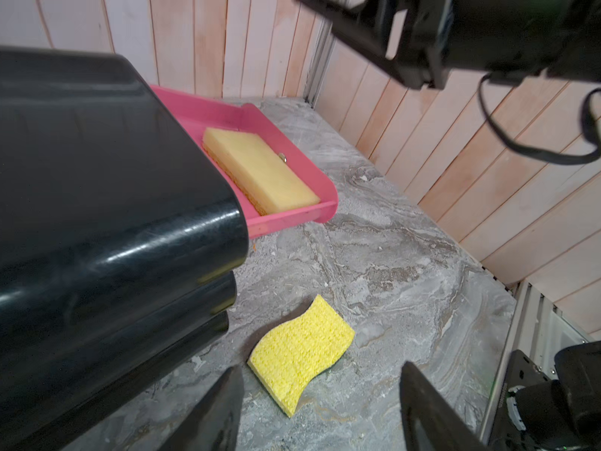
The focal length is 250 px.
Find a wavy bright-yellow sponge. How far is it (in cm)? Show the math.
Position in the image: (305, 345)
Edges: (266, 388), (339, 315)
Apparent span = sqrt((339 - 266)^2 + (388 - 315)^2) = 103 px
True span ≈ 10.6 cm
Distance from the camera = focal length * true span / apparent span = 250 * 10.6 / 103 = 25.7 cm
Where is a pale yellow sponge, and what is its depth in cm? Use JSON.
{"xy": [255, 168], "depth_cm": 22.7}
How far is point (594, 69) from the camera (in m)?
0.116
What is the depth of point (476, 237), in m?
0.594
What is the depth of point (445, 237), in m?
0.542
